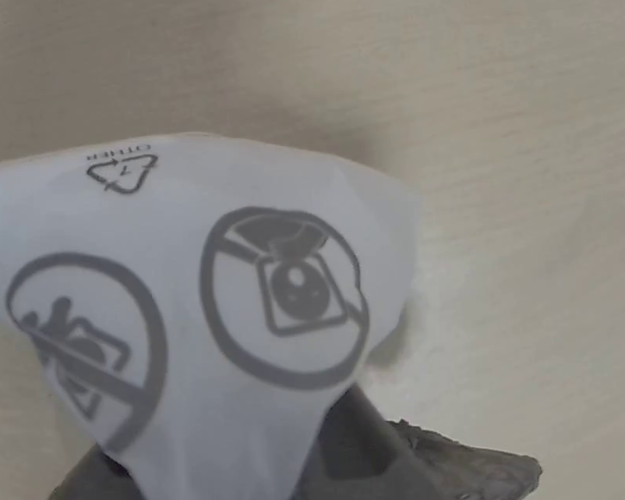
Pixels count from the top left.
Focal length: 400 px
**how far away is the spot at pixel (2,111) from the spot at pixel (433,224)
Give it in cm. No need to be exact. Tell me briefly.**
Roughly 15 centimeters.

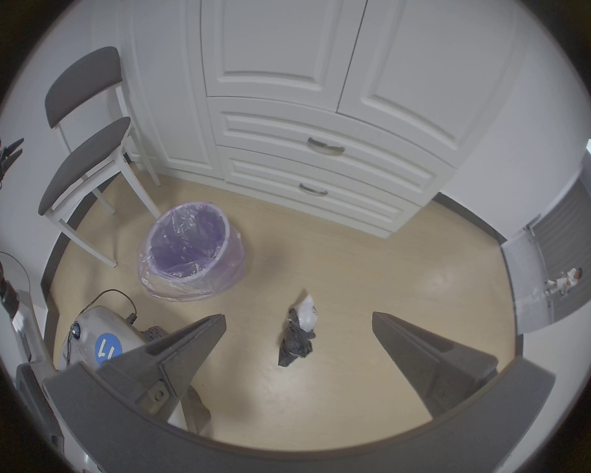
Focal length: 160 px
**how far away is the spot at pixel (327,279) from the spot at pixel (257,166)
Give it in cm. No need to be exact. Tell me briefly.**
Roughly 50 centimeters.

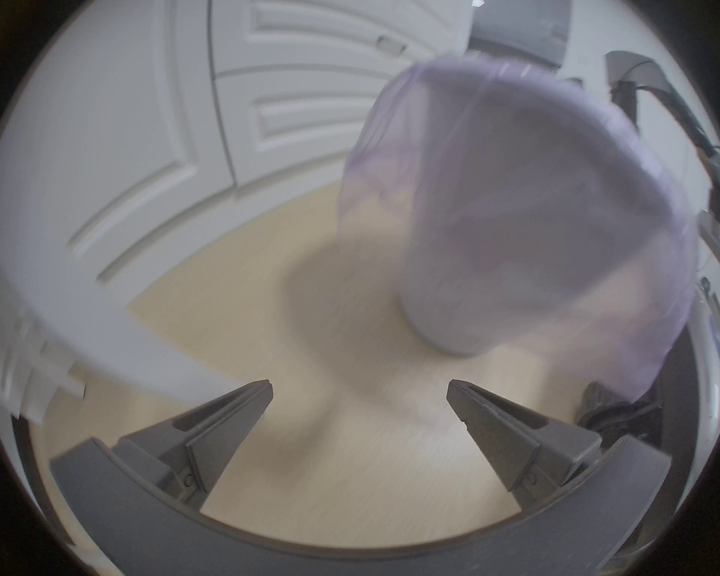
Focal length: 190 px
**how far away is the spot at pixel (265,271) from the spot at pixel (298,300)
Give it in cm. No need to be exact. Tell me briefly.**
Roughly 8 centimeters.

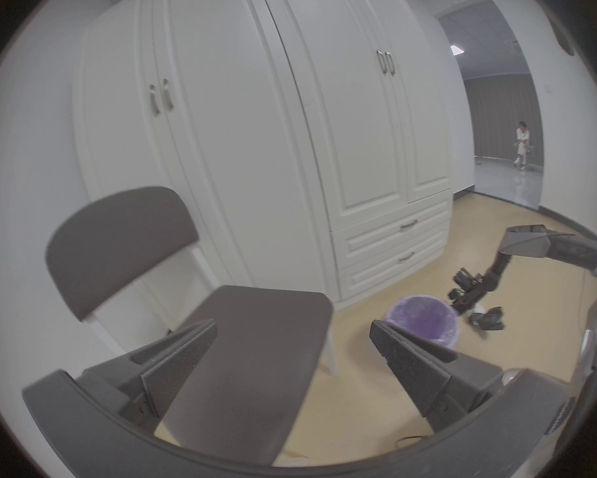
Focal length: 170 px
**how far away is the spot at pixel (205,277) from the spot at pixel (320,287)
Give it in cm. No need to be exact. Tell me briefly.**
Roughly 46 centimeters.

